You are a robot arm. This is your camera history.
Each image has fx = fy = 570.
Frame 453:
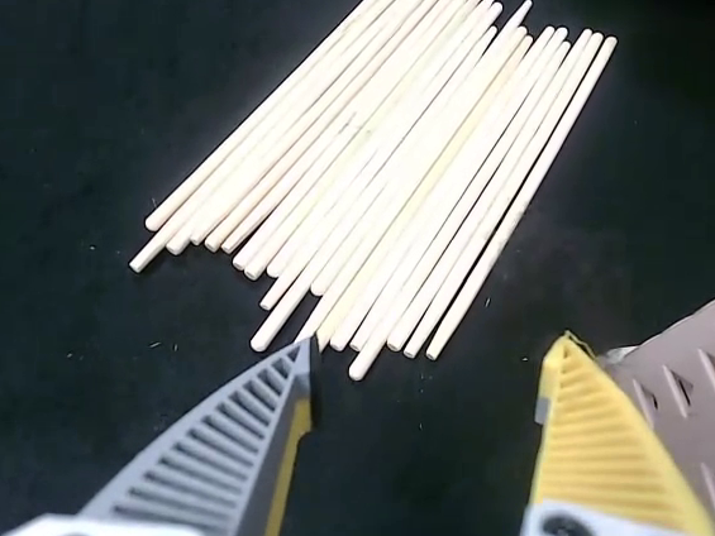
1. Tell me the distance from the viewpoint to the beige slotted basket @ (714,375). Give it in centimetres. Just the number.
14.4
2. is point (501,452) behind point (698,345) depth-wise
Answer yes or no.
yes
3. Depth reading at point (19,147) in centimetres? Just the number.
21.7
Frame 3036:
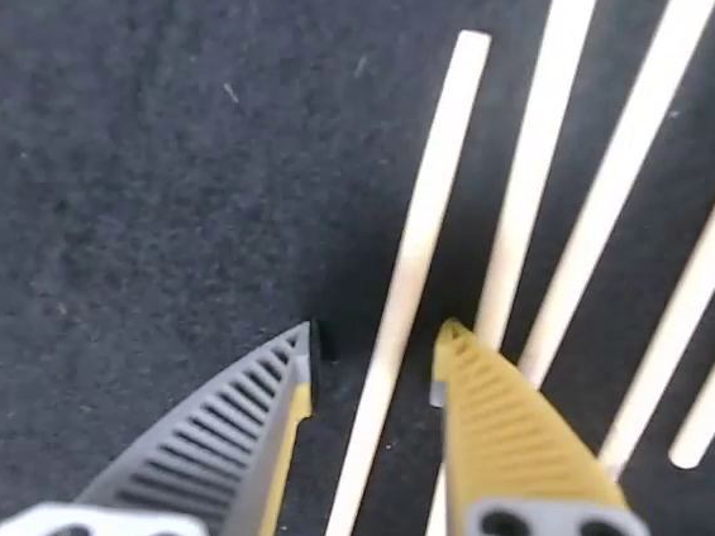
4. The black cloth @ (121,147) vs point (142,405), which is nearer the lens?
black cloth @ (121,147)
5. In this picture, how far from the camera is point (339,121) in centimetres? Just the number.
9.5
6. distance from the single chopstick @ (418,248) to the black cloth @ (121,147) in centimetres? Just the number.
5.6
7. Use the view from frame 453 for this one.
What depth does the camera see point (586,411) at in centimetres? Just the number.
11.6
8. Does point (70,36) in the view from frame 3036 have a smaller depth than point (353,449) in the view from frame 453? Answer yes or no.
yes
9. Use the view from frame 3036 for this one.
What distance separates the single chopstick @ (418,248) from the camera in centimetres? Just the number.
10.8
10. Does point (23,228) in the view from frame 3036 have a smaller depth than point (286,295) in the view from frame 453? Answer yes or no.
yes
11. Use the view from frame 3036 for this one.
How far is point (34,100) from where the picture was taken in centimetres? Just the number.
9.4
